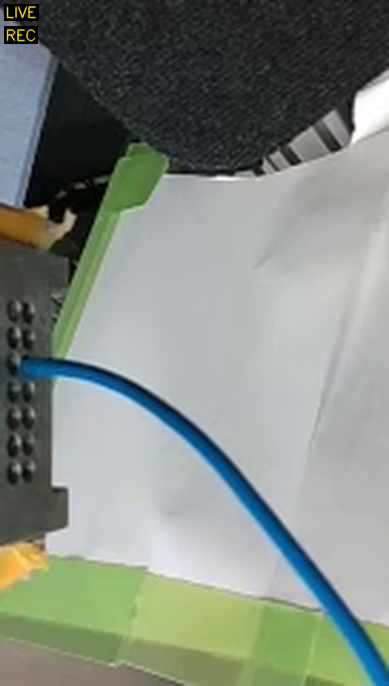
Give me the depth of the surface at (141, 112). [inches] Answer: 19.9 in
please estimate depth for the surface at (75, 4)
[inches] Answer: 18.1 in
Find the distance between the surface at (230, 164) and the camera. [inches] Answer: 20.9 in
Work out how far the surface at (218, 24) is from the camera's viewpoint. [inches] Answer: 18.5 in
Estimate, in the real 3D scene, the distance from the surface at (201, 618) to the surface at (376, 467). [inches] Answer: 3.7 in
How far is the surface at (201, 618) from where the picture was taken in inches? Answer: 13.7 in
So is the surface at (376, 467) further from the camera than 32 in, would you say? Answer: no
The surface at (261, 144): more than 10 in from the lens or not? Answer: yes
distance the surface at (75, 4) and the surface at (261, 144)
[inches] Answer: 5.3 in
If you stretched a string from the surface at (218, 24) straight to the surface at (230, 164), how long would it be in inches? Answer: 3.5 in
